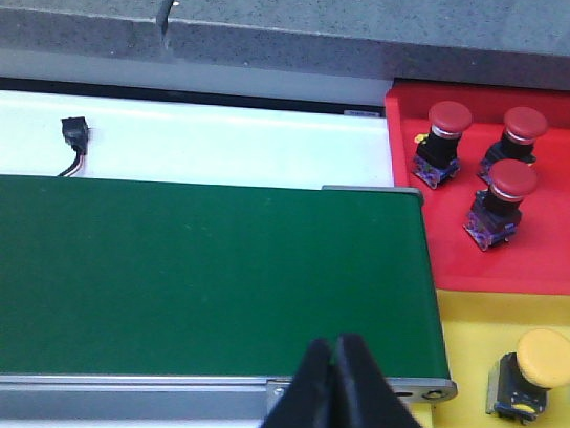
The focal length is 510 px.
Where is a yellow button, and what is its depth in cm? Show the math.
Pixel: (548, 359)
Edge pixels: (542, 329), (553, 387)
Apparent size = √((553 - 542)² + (387 - 329)²) = 59 px
True size ≈ 3.6 cm
Distance from the camera = focal length · true size / apparent size = 510 · 3.6 / 59 = 31.1 cm
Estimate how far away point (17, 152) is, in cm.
48.2
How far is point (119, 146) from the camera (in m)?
0.496
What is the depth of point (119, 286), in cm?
32.7
